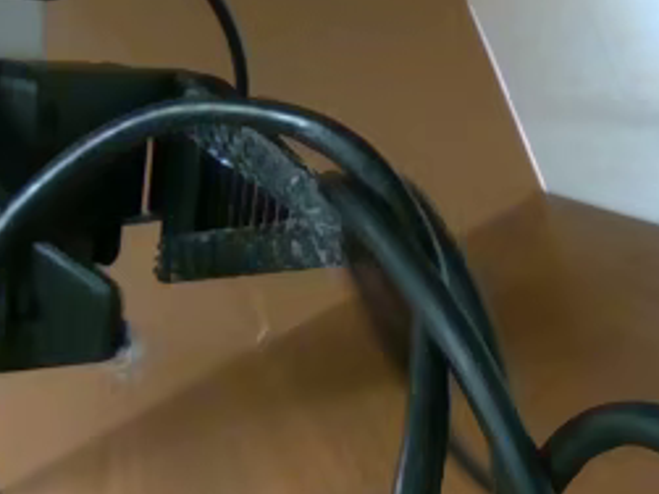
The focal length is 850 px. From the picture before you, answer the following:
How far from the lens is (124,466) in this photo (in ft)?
3.10

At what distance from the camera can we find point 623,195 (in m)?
0.93

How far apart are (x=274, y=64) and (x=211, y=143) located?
771 millimetres

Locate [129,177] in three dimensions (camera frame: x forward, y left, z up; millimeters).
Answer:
(274, 61, 22)

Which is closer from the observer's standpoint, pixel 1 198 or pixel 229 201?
pixel 1 198

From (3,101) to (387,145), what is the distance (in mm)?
852

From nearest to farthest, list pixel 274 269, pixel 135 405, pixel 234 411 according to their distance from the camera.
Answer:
1. pixel 274 269
2. pixel 234 411
3. pixel 135 405

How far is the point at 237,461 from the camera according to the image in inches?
33.28

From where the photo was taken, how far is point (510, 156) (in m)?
1.10

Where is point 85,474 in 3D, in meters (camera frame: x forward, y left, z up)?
(0.969, 0.265, -0.249)

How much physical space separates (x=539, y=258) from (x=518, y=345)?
17.7 cm

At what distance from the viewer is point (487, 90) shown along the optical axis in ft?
3.54

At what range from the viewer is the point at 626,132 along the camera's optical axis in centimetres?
86.9

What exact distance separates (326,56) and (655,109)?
0.40 m

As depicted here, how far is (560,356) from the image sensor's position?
74.9 cm

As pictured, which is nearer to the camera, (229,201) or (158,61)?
(229,201)

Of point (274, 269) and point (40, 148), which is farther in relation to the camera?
point (274, 269)

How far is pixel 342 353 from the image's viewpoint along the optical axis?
95.1 cm

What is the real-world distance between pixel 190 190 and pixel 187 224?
11mm

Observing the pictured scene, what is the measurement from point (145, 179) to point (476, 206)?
86.1 cm

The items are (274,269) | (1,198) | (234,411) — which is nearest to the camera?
(1,198)

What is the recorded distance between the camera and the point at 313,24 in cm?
101.3

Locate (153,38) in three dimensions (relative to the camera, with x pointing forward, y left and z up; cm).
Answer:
(97.3, 19.3, 23.3)
